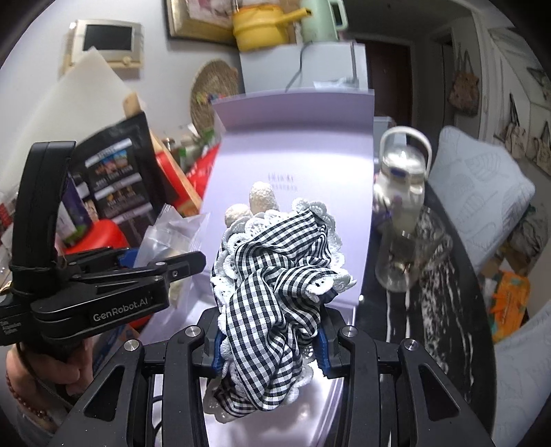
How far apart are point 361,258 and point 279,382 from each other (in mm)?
169

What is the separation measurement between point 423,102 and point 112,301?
371.3 centimetres

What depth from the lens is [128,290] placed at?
0.283 feet

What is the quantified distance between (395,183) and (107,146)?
44.3 cm

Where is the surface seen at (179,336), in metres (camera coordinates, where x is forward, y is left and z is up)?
(0.073, 0.037, -0.041)

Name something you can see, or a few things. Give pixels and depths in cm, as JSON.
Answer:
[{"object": "plush doll", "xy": [275, 271], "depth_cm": 9.5}]

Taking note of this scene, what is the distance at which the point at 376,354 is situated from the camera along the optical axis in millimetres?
61

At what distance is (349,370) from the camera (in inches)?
2.53

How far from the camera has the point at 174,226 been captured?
0.175m

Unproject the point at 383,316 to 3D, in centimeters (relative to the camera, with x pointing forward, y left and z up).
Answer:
(24.3, -15.1, -11.2)

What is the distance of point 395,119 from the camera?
2728 mm

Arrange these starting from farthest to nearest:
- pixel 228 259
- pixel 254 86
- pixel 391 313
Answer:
1. pixel 254 86
2. pixel 391 313
3. pixel 228 259

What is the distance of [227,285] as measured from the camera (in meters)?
0.103

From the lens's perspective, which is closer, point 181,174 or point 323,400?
point 323,400

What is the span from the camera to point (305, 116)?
251mm

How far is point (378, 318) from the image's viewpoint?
0.798 ft

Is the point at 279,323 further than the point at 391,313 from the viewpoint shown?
No

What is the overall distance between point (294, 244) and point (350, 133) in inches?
8.33
